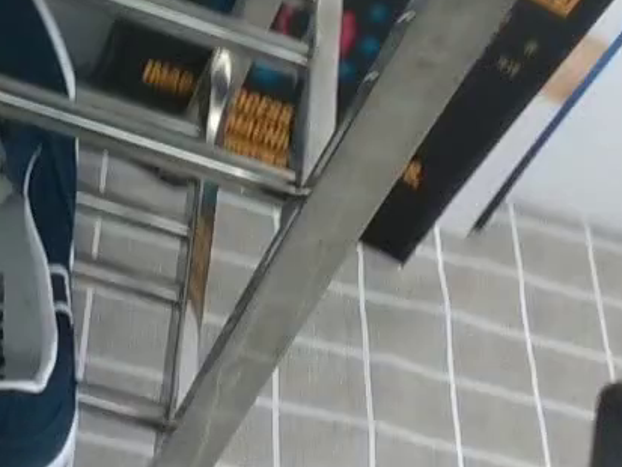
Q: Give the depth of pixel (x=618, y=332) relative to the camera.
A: Roughly 0.779 meters from the viewpoint.
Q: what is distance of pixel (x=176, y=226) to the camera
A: The depth is 0.686 meters.
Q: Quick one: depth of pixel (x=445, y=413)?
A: Estimated at 0.695 meters.
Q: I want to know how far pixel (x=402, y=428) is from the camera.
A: About 0.678 meters.
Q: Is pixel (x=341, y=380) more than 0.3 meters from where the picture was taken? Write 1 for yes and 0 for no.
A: 1
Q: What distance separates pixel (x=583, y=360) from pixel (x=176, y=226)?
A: That's roughly 0.231 meters.
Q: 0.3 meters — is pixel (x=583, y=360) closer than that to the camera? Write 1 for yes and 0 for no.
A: 0
